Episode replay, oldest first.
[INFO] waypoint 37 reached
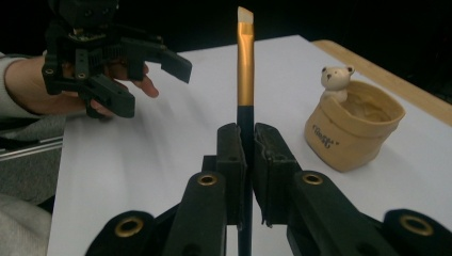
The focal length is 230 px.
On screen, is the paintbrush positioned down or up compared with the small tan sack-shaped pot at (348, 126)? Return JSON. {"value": "up"}
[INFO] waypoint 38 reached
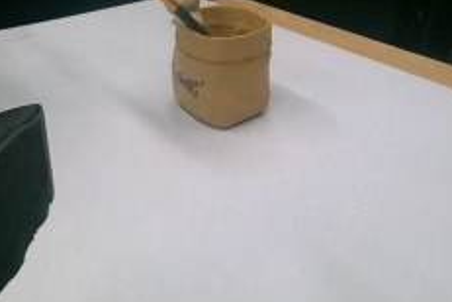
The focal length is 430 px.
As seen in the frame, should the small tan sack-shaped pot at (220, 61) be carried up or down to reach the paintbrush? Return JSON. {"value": "up"}
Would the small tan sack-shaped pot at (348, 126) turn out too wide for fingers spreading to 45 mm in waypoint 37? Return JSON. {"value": true}
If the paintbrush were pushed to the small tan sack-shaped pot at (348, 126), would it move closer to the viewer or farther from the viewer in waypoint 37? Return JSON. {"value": "farther"}
